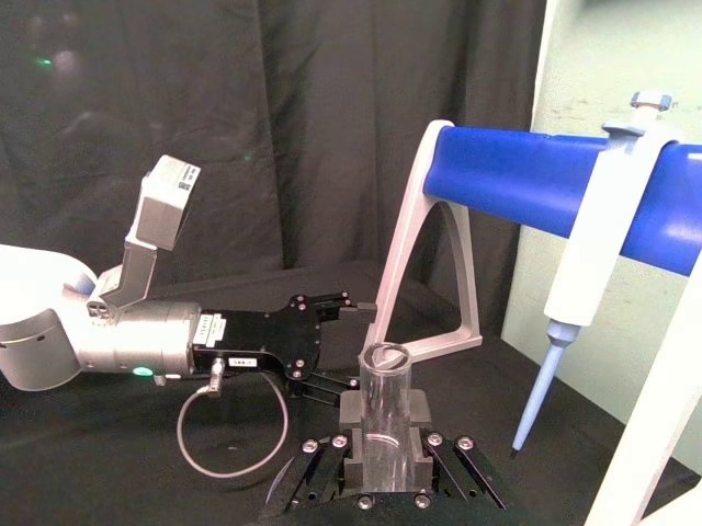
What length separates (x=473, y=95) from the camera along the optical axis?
79.7cm

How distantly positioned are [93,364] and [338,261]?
0.58 metres

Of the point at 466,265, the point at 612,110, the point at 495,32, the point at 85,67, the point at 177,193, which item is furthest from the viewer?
the point at 495,32

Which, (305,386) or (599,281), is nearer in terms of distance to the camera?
(599,281)

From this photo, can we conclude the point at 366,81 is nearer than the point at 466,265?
No

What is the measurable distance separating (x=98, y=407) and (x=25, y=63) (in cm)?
48.3

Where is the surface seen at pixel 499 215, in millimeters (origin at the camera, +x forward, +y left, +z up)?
(359, -124, 40)

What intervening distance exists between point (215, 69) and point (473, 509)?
70.2 cm

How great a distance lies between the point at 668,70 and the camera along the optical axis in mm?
608

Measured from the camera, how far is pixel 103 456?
379mm

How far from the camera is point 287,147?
0.75 metres

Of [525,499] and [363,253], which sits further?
[363,253]

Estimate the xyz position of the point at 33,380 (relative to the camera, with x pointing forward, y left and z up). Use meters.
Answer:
(0.323, 0.239, -0.088)

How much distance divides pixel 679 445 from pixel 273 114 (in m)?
0.84

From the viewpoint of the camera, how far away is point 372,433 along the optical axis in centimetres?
13.9

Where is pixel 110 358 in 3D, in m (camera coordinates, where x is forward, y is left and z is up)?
(0.314, 0.176, -0.070)

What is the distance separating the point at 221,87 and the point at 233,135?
0.243 ft

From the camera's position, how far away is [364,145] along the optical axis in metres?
0.79

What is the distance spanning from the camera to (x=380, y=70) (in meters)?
0.74

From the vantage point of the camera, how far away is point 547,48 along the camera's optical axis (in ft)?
2.57

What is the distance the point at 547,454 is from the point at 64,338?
1.377 feet

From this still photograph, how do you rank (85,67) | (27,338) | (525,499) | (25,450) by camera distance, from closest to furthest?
(27,338), (525,499), (25,450), (85,67)

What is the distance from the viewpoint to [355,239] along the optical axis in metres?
0.86
